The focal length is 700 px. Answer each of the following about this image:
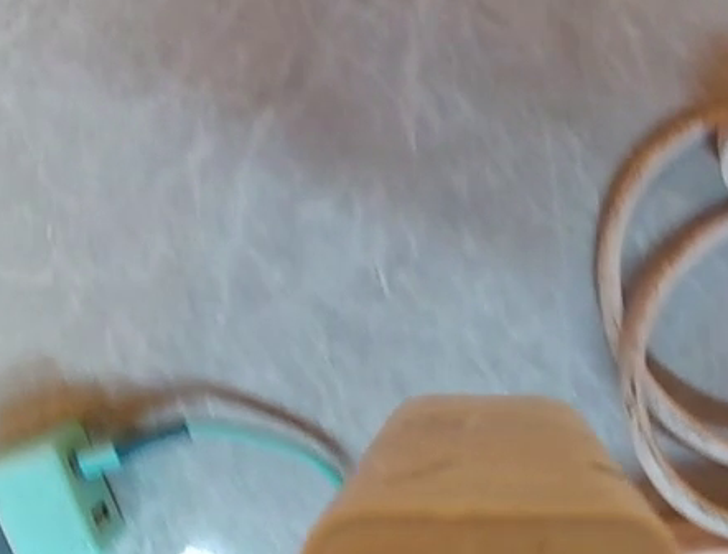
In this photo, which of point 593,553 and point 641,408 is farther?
point 641,408

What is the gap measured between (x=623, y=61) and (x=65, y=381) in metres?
0.199

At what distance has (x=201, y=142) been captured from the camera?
0.198m

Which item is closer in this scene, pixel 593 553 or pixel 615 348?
pixel 593 553

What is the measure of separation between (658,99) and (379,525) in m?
0.182

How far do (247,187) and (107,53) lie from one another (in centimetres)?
6.6

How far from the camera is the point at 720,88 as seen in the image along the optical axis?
189mm

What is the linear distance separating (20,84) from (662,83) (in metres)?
0.205

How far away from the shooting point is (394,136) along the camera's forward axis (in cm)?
19.5

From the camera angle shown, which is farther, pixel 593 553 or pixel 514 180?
pixel 514 180

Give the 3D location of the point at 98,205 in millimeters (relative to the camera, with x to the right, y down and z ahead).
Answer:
(-83, -22, 201)

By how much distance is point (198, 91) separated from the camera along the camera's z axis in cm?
19.8

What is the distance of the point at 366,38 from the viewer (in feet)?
0.638

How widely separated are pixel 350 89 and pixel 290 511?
0.125m

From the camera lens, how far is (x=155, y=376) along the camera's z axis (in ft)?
0.663

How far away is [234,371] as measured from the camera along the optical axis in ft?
0.658

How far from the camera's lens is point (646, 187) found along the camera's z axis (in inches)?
7.55

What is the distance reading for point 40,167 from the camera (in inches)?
7.93

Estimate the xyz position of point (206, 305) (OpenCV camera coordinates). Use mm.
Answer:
(-46, 8, 200)

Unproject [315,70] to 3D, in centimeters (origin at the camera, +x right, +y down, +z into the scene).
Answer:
(-1.5, -6.0, 19.6)

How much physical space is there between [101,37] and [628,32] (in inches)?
6.46
